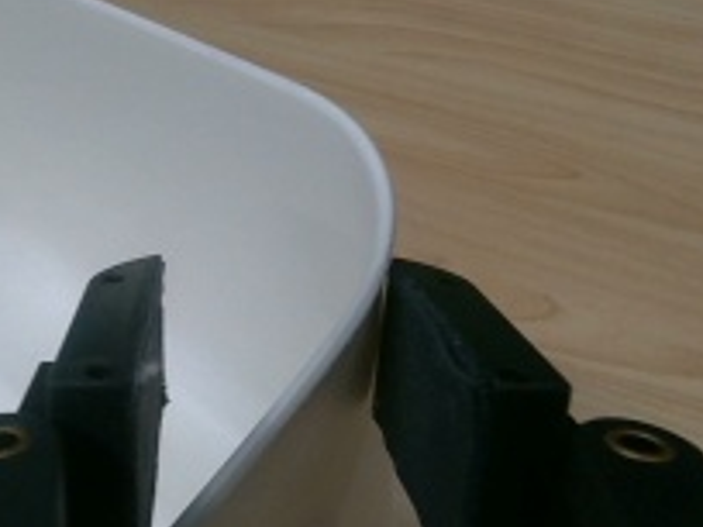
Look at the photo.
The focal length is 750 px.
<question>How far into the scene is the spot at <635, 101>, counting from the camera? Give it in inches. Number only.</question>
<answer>13.1</answer>
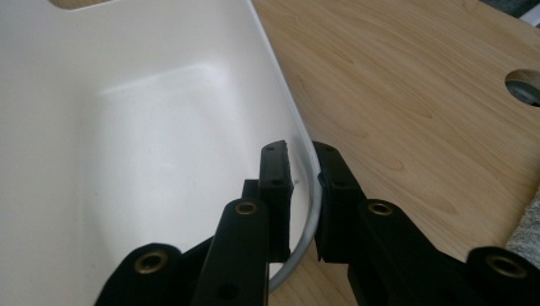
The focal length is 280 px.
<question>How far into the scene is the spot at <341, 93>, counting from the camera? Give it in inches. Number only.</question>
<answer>11.0</answer>
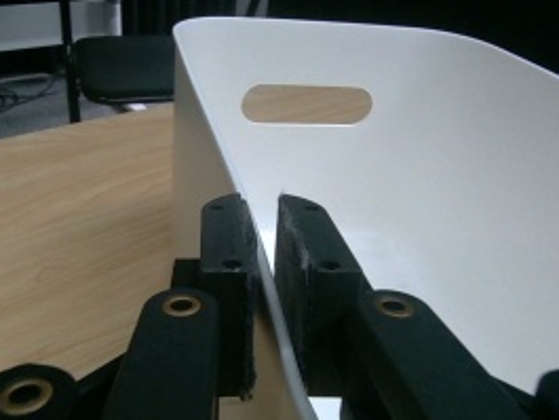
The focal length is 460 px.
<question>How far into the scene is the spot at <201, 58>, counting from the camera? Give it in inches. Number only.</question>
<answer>10.4</answer>
